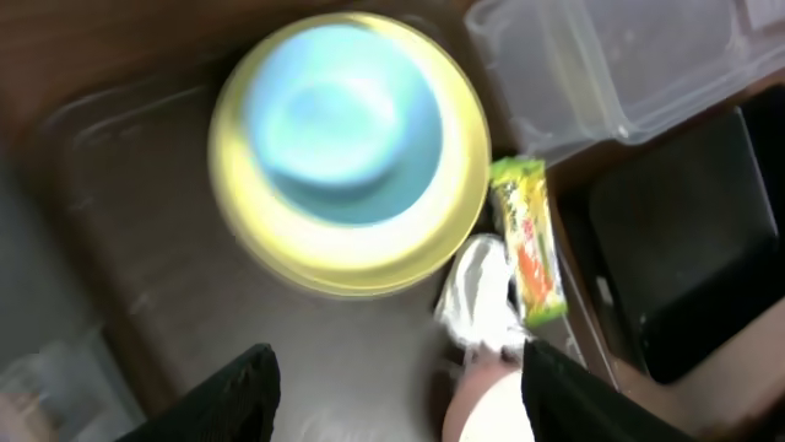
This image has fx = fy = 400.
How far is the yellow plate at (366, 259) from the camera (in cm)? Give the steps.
Real size ≈ 18.9 cm
Edges: (210, 154), (488, 154)
Size in the image = 488 - 210 = 278 px
Distance from the camera = focal length × real size / size in the image = 400 × 18.9 / 278 = 27.2 cm
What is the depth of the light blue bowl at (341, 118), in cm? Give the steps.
Real size ≈ 13.2 cm
Edges: (272, 52), (417, 197)
Size in the image = √((417 - 272)² + (197 - 52)²) = 205 px
Distance from the camera = focal length × real size / size in the image = 400 × 13.2 / 205 = 25.8 cm
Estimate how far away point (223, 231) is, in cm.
25.6
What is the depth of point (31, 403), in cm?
16.7
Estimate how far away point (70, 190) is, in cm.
23.0
